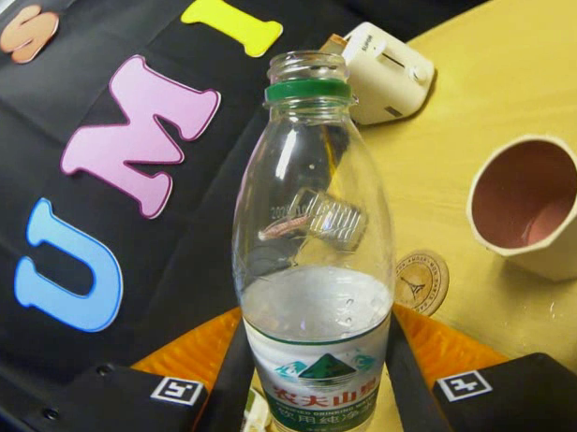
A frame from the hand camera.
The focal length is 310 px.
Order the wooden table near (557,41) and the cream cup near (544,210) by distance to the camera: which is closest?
The cream cup.
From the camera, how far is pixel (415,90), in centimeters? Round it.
40 cm.
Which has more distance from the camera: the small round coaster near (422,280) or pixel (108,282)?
Pixel (108,282).
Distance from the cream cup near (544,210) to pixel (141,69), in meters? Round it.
0.80 m.
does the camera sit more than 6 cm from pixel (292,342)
Yes.
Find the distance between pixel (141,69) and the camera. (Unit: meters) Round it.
0.60 m.
